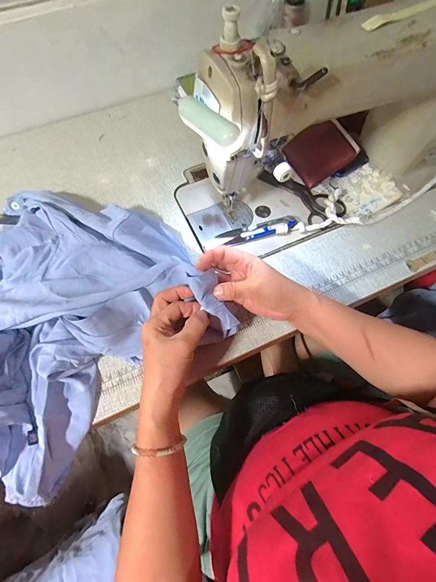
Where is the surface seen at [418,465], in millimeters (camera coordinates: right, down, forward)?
(149, 130, 222)

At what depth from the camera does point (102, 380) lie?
0.362m

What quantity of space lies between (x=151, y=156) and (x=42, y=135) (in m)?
0.217

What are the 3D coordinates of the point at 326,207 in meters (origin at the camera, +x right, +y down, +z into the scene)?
(0.165, -0.126, 0.451)

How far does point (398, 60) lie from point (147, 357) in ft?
1.318

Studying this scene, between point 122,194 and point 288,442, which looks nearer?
point 288,442

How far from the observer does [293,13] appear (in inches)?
21.01

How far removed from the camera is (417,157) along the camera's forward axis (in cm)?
47.0

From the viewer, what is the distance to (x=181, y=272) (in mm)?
363

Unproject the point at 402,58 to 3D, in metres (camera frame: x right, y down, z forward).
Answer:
(0.192, -0.241, 0.308)

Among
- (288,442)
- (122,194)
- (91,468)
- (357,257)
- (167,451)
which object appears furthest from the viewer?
(91,468)

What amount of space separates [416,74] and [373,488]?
1.375ft

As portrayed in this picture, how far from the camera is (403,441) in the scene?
0.798ft

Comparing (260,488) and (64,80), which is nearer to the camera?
(260,488)

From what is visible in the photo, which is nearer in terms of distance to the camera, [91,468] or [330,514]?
[330,514]

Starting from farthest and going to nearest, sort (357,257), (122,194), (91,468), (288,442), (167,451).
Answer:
(91,468) > (122,194) > (357,257) > (288,442) > (167,451)

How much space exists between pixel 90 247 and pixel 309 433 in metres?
0.347

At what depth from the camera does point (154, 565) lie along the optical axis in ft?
0.840

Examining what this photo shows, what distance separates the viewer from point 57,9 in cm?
44.5

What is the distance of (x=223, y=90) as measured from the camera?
270 millimetres

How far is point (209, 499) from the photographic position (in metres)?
0.432

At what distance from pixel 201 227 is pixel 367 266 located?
0.825 ft

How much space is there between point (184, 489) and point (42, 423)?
0.166 metres
